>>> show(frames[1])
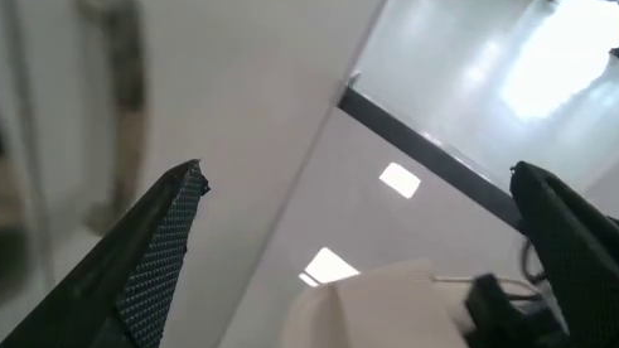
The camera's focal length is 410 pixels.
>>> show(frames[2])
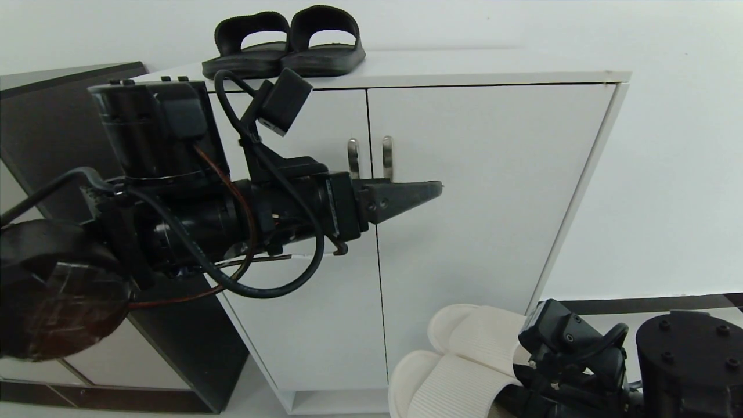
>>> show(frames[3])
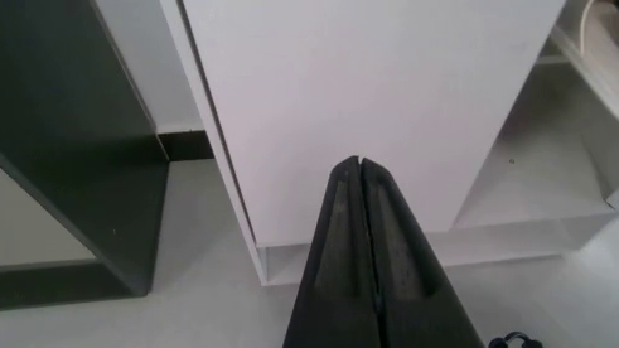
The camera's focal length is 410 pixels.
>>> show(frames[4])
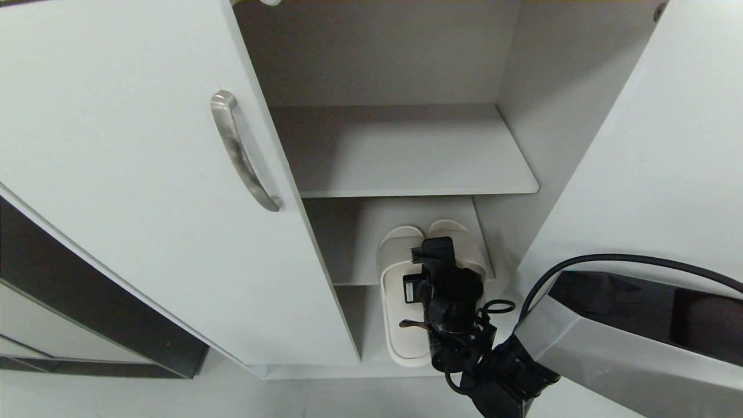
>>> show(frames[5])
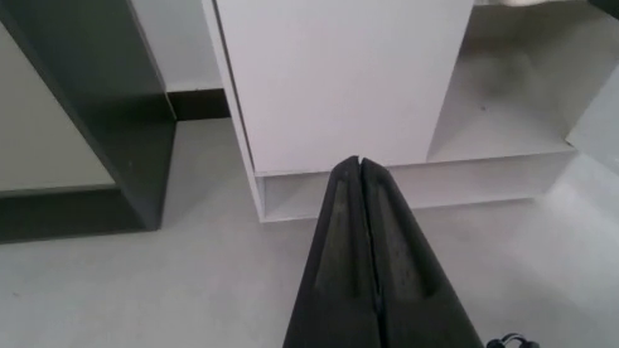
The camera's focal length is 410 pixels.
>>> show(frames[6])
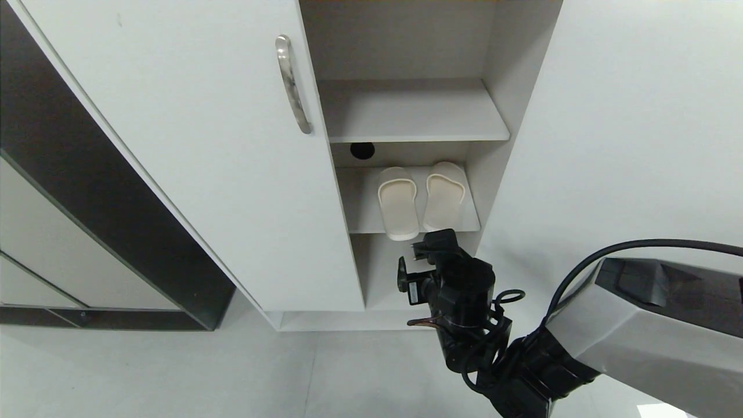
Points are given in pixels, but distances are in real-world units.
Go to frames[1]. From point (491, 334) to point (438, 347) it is 0.044 m.
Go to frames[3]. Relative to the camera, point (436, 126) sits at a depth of 0.430 m.
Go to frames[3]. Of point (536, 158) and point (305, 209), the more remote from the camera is point (536, 158).
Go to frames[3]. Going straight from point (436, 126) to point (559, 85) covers 0.392 m.
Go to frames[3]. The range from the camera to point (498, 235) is 0.679 m.
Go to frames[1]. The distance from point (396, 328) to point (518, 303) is 0.095 m.
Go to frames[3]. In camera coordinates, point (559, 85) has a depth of 0.680 m.
